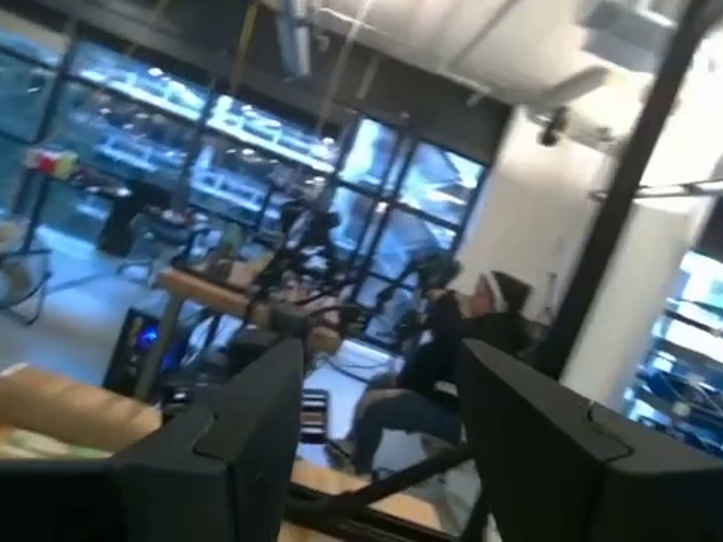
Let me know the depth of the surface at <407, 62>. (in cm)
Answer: Maybe 449.3 cm.
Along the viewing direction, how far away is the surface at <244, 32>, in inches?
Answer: Roughly 163.8 in from the viewpoint.
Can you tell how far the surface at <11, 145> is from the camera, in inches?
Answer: Somewhere near 160.7 in.
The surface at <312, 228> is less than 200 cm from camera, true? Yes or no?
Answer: no
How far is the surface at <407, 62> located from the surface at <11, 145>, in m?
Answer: Estimated: 3.567 m.
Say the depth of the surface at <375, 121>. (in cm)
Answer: Approximately 450.2 cm.
